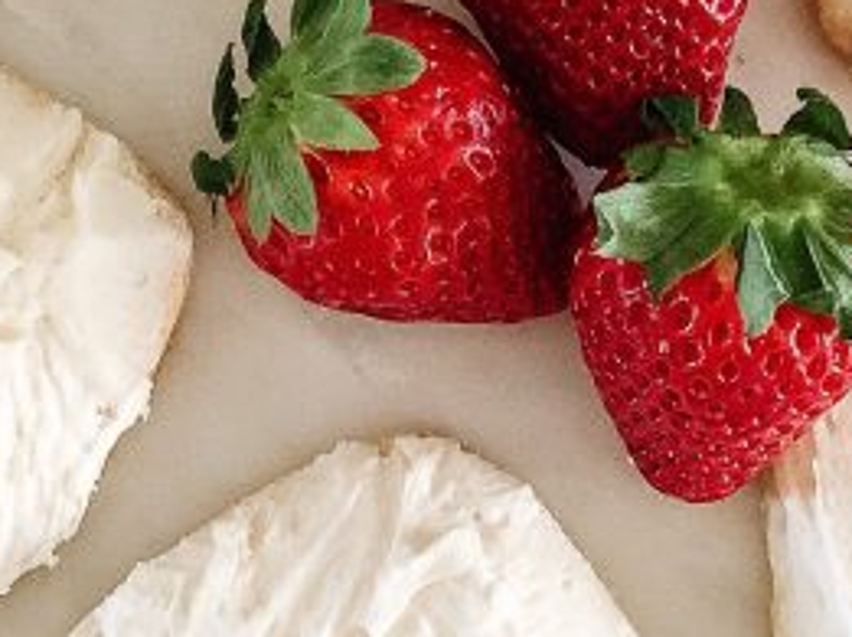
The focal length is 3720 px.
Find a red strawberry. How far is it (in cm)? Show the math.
Position in the image: (736, 289)
Endpoints: (651, 488), (820, 96)
Size in pixels = √((820 − 651)² + (488 − 96)²) = 427 px
Real size ≈ 4.7 cm
Distance = focal length × real size ÷ size in pixels = 3720 × 4.7 ÷ 427 = 40.9 cm
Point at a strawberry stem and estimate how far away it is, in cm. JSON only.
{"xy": [762, 213], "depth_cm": 40.6}
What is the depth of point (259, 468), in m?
0.446
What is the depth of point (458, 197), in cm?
42.2
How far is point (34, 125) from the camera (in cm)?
43.9
